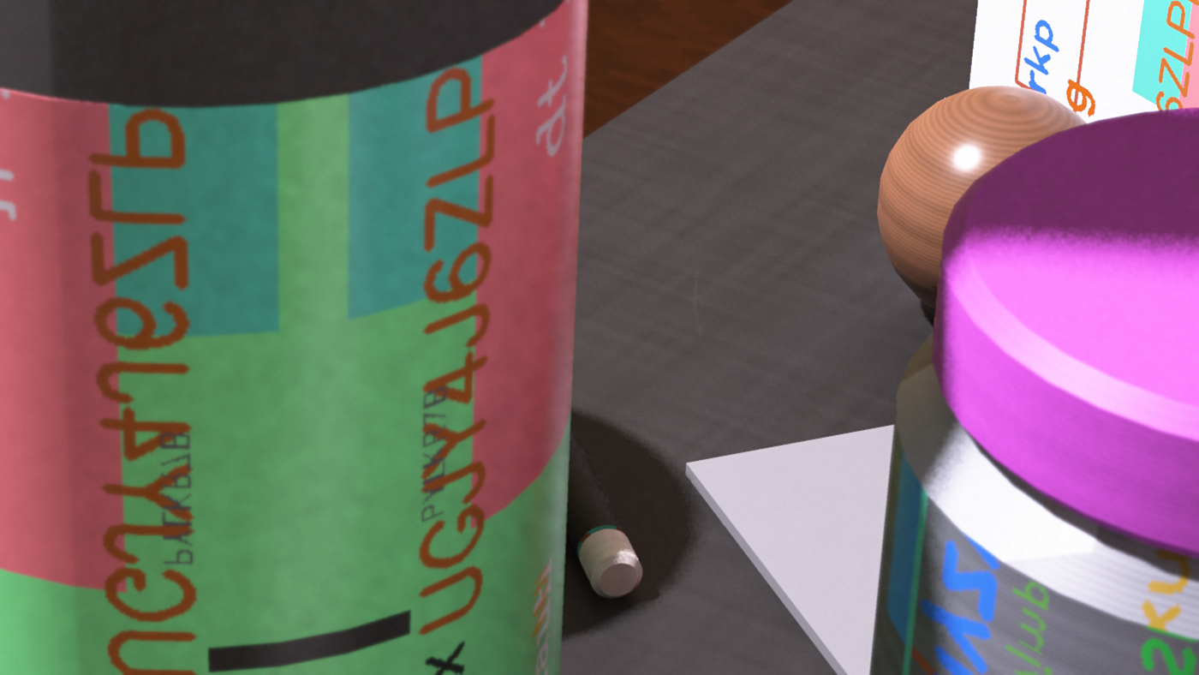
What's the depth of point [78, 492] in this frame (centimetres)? 31.6 cm
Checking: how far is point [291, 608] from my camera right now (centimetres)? 32.4 cm
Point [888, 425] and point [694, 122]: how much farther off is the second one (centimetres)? 8.9 cm
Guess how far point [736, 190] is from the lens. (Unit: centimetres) 60.6 cm
